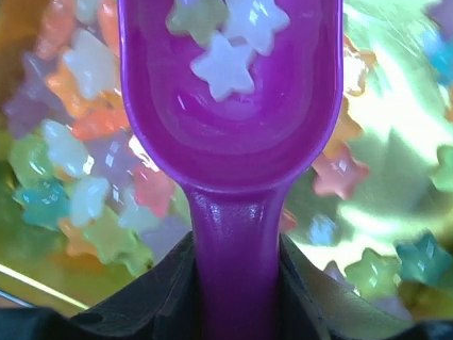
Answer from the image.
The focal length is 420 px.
Say the depth of the scoop at pixel x=236, y=151.
10.5 centimetres
